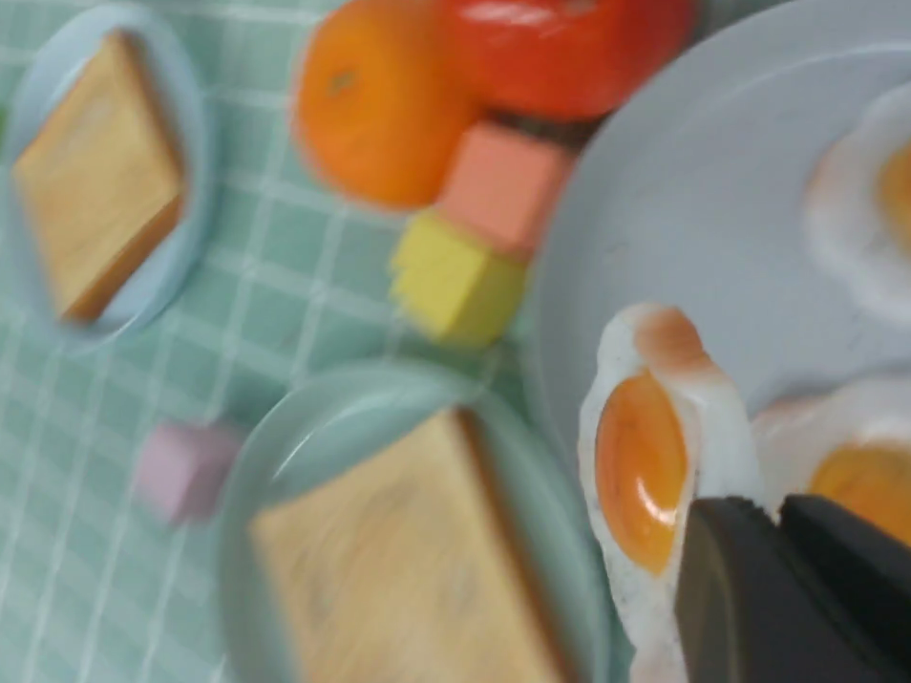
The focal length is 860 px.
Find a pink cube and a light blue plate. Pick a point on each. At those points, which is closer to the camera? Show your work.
Pink cube: at (509, 168), depth ≈ 28.1 cm
Light blue plate: at (144, 297), depth ≈ 45.6 cm
Comparison: 28.1 < 45.6
Closer: pink cube
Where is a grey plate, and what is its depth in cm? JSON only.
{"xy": [674, 230], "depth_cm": 27.6}
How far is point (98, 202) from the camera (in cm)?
45.6
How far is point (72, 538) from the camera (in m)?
0.497
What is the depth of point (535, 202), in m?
0.277
